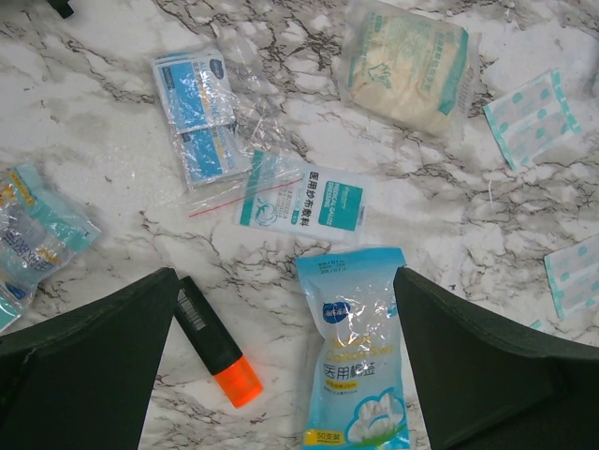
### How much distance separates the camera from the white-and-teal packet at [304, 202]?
29.4 centimeters.

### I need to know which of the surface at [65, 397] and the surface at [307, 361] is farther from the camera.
The surface at [307, 361].

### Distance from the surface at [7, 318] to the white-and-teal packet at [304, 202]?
22.3 centimeters.

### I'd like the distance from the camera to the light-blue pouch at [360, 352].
27.9 centimeters.

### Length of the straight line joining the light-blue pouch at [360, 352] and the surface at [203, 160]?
18.6 centimeters.

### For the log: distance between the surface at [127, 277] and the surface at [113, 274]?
1.0 centimeters.

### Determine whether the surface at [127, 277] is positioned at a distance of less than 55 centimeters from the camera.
Yes.

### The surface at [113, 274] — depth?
26.8 centimeters.

